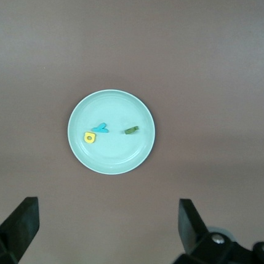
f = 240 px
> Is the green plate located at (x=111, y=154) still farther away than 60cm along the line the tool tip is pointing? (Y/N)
N
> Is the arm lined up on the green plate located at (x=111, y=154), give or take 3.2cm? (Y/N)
N
